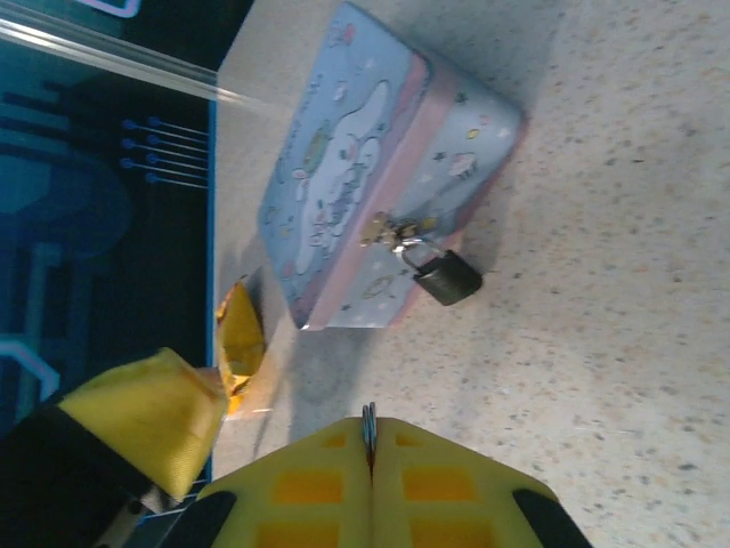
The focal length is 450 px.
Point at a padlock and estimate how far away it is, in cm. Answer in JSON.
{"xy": [447, 276], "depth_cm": 25.3}
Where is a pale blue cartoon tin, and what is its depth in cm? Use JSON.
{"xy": [396, 134], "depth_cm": 21.6}
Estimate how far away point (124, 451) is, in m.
0.160
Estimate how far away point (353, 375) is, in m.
0.364
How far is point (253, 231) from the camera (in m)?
0.582
